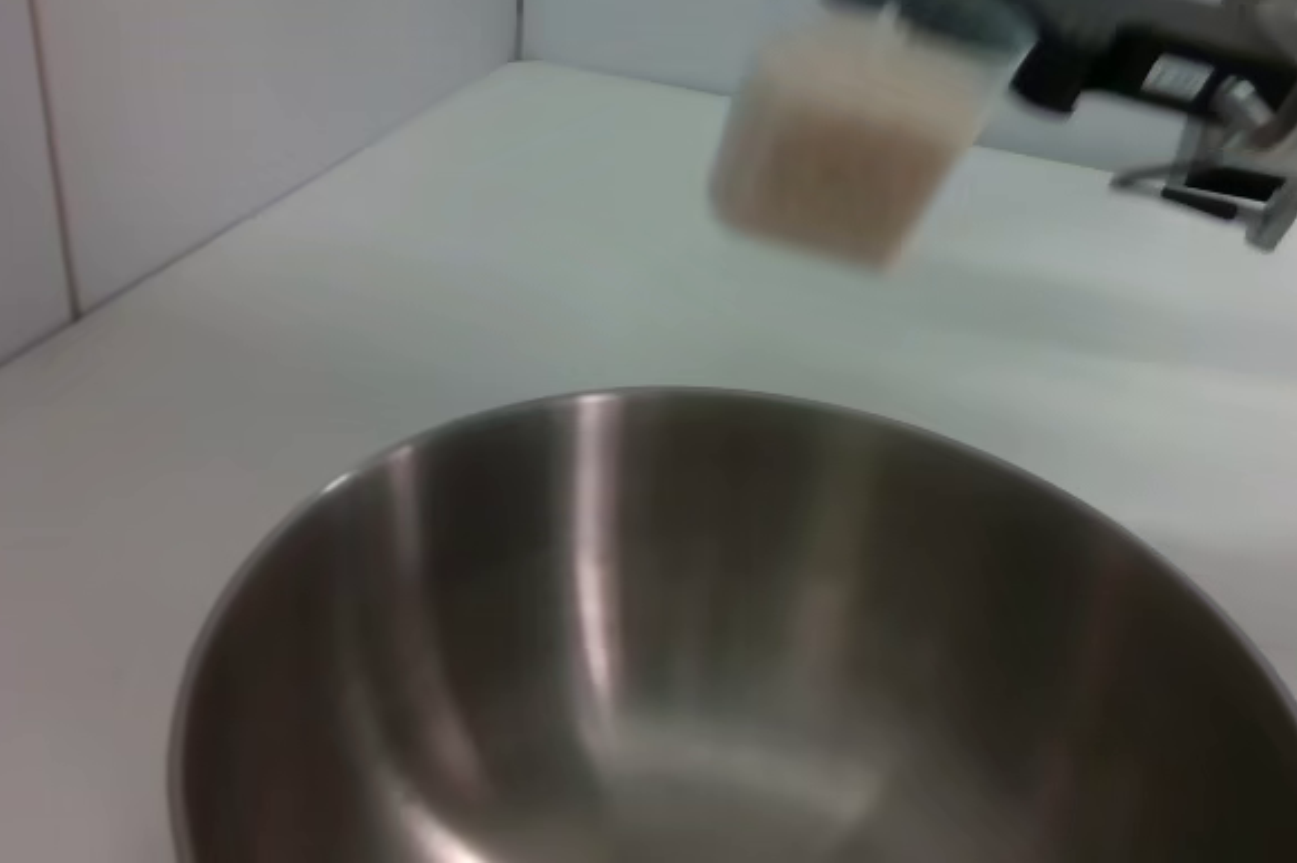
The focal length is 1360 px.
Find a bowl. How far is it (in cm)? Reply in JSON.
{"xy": [750, 687], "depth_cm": 37.4}
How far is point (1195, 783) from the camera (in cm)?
29.9
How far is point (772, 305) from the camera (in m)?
0.60
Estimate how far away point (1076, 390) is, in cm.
55.4
